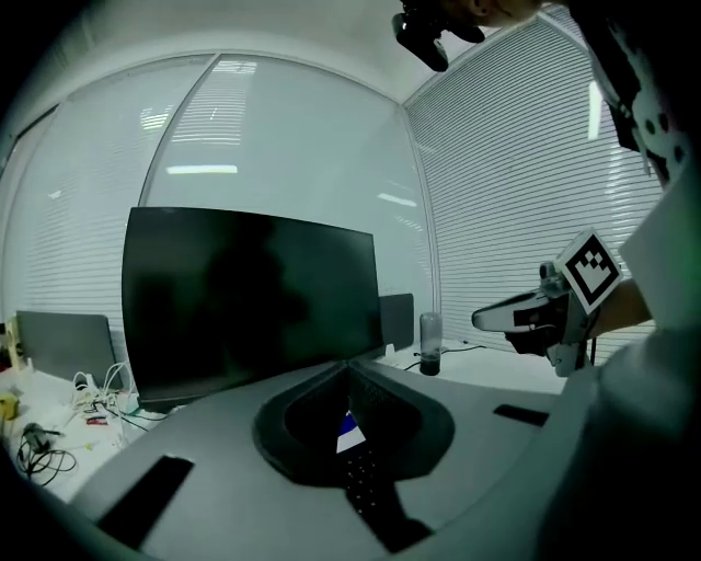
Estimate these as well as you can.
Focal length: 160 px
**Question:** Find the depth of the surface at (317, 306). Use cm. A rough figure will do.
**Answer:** About 38 cm

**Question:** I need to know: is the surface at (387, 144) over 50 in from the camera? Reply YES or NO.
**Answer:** NO

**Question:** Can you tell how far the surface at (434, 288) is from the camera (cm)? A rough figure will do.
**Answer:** About 83 cm

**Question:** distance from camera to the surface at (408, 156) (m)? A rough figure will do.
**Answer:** About 0.84 m

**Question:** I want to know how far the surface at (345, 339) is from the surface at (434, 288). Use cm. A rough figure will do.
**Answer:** About 63 cm

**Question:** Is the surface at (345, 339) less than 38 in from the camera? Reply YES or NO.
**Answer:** YES

